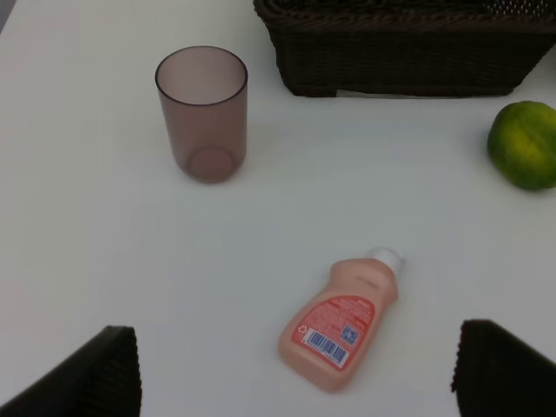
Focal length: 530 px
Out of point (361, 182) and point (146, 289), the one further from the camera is point (361, 182).
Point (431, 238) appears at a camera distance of 44.3 cm.
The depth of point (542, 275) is 42.7 cm.
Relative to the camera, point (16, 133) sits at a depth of 48.4 cm.
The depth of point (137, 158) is 47.6 cm.
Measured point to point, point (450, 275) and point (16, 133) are 40.0 cm apart.
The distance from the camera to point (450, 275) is 42.3 cm.
